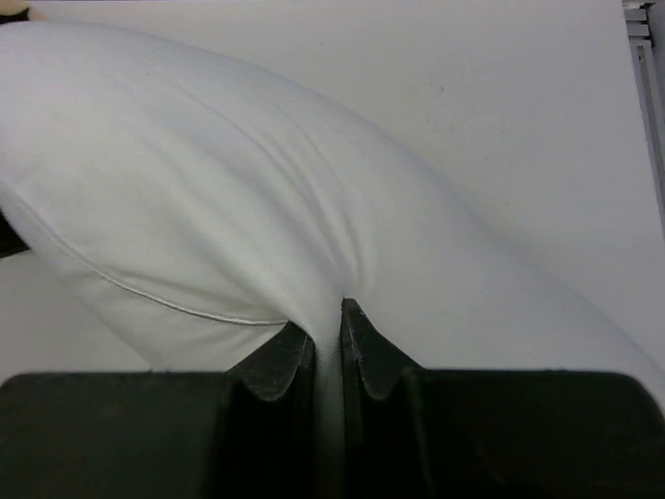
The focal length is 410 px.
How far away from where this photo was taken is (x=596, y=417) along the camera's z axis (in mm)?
31

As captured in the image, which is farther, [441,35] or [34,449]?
[441,35]

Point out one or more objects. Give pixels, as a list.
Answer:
- pillow (209, 187)

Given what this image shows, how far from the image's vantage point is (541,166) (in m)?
0.522

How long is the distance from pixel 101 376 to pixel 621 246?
22.54 inches

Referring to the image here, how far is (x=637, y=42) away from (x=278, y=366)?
29.19 inches

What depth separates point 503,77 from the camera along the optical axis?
576 millimetres

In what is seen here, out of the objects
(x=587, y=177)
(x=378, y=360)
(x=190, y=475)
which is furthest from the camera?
(x=587, y=177)

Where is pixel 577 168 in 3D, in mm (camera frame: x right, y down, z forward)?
(315, -101, 517)

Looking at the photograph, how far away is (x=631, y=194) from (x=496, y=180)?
0.161 meters

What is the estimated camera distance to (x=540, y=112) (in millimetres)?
551

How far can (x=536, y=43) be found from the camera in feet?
1.938

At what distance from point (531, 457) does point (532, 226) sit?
0.523 metres

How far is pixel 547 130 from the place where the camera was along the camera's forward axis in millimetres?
540

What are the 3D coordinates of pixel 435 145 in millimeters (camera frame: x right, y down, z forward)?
(142, -138, 548)

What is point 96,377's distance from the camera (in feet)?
0.110

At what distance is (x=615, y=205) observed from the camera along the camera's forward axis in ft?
1.623

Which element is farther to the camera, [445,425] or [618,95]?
[618,95]
